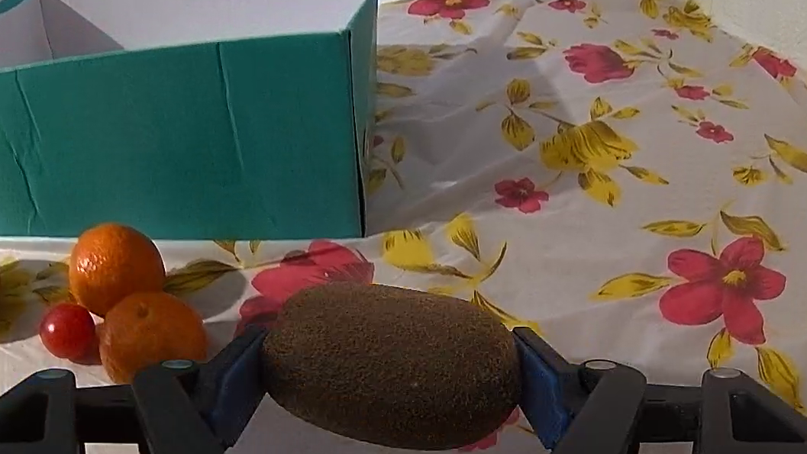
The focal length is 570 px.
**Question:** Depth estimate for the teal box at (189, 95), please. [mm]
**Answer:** 231 mm

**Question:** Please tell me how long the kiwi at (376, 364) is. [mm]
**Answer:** 56 mm

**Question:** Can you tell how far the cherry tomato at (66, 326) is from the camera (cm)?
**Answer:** 21.6 cm

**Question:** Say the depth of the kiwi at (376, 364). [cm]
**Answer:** 11.3 cm

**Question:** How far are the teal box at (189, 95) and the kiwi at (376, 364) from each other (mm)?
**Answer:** 164 mm

